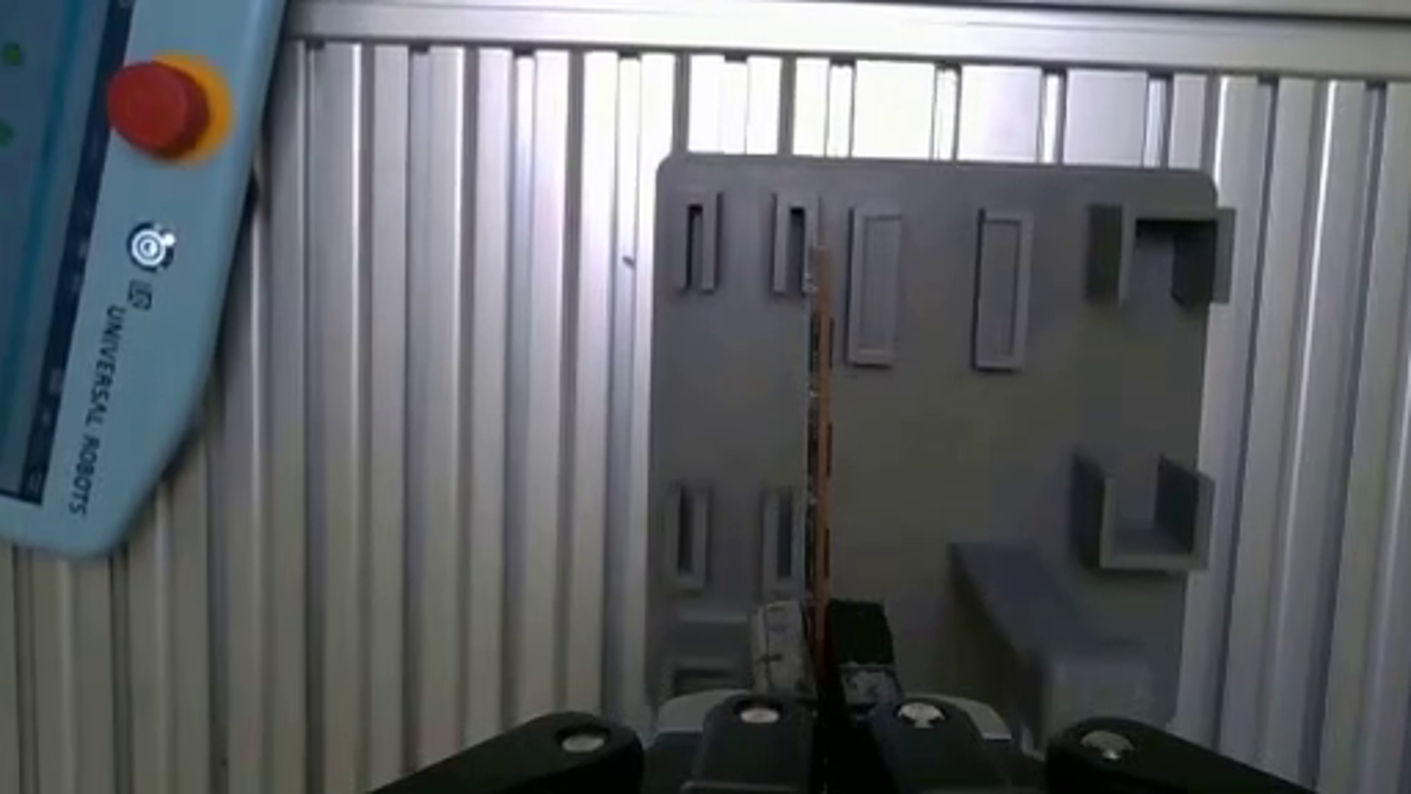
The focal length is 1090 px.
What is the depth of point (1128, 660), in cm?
27.9
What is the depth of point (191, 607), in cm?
43.1
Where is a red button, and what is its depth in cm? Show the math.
Pixel: (158, 108)
Opposite edges: (158, 64), (158, 155)
Size in the image = 155 - 64 = 91 px
Actual size ≈ 2.9 cm
Depth = focal length · actual size / size in the image = 1090 · 2.9 / 91 = 34.7 cm
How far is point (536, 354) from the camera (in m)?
0.418
